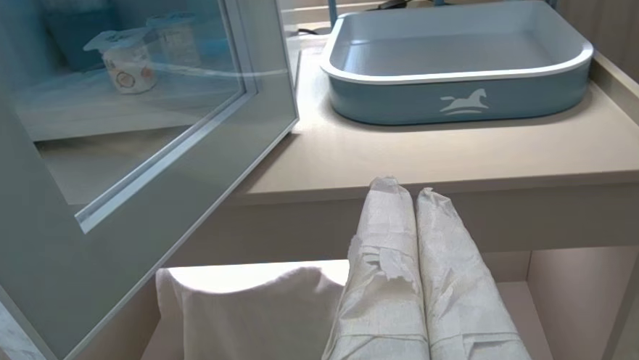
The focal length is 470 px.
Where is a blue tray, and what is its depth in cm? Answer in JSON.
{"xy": [457, 93], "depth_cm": 54.7}
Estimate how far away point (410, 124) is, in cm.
57.4
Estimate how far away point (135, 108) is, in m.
0.577
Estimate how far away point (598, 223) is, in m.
0.507
